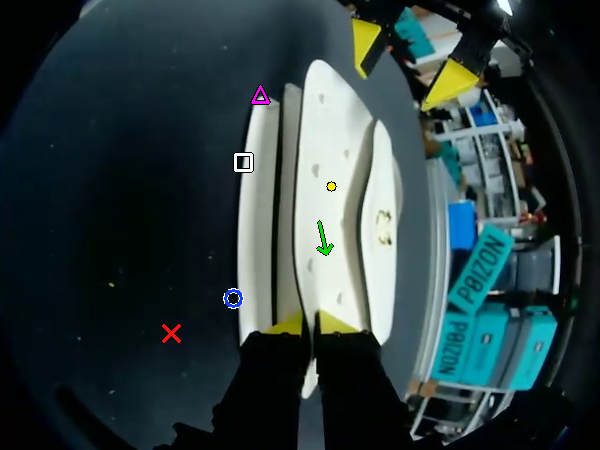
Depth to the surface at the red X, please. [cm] 9.5 centimeters
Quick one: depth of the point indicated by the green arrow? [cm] 11.1 centimeters
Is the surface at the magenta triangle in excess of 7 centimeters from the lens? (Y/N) Y
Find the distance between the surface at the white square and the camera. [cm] 13.6 centimeters
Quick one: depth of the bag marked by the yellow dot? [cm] 11.6 centimeters
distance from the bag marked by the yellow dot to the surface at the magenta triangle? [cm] 10.6 centimeters
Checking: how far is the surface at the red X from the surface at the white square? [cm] 12.0 centimeters
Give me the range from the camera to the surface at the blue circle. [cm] 12.7 centimeters
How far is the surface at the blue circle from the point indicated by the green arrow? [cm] 6.9 centimeters
